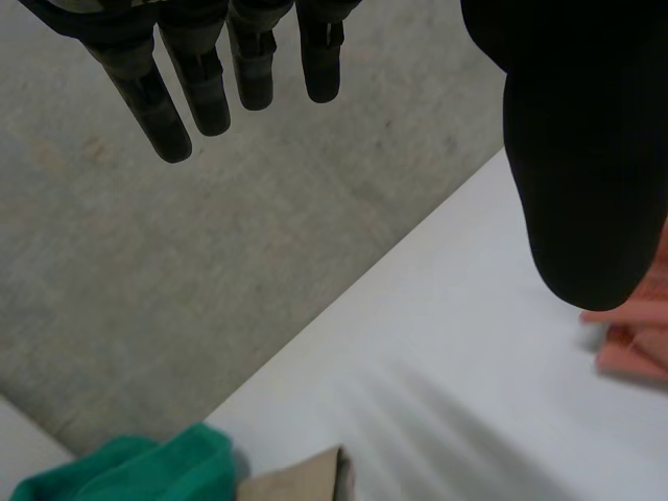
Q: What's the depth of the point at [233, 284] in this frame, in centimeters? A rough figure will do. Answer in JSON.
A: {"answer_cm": 64}
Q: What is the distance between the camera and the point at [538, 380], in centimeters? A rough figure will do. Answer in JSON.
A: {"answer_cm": 27}
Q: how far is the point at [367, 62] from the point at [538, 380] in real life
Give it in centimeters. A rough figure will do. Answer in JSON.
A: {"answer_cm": 58}
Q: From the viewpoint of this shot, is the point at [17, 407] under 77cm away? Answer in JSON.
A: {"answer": true}
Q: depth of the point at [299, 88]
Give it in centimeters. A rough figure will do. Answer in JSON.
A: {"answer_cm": 65}
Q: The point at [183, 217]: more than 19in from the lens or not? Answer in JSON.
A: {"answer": true}
